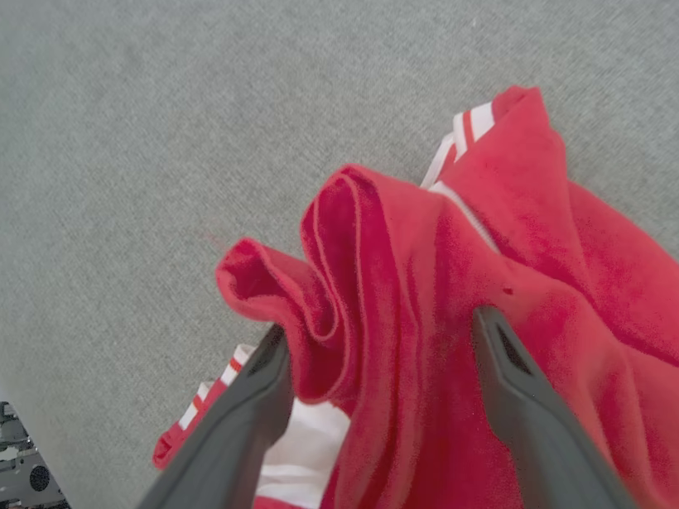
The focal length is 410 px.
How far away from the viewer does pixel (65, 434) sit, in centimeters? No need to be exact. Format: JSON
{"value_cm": 20}

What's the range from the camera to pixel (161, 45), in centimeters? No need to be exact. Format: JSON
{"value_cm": 22}

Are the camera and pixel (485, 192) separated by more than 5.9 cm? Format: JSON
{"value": true}

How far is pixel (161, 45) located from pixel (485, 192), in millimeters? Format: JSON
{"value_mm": 185}

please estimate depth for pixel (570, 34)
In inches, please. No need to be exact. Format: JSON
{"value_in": 6}

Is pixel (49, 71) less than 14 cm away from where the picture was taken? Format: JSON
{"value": false}

